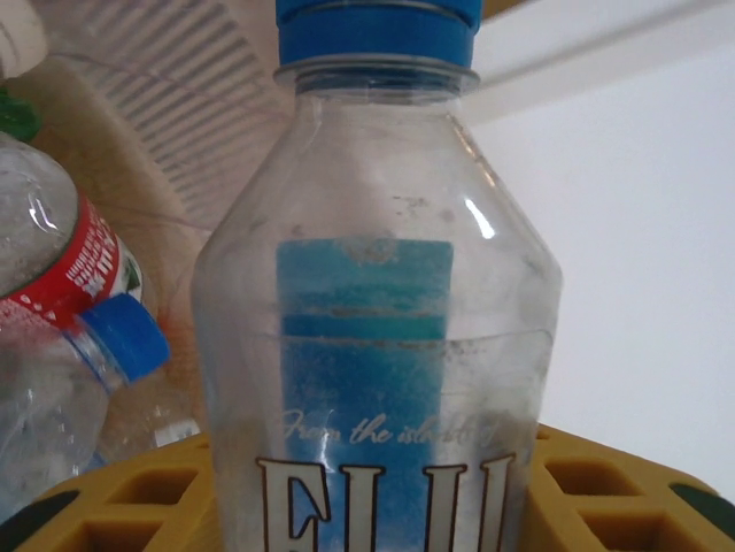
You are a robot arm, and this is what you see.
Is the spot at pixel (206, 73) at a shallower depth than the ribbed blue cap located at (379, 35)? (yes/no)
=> no
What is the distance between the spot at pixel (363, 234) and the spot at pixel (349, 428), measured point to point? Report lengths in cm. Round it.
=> roughly 2 cm
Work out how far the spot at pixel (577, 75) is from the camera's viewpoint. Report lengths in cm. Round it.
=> roughly 29 cm
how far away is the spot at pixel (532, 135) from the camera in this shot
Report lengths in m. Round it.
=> roughly 0.33 m
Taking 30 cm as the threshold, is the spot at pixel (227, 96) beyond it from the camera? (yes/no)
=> no
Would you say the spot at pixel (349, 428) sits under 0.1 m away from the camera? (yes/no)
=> yes
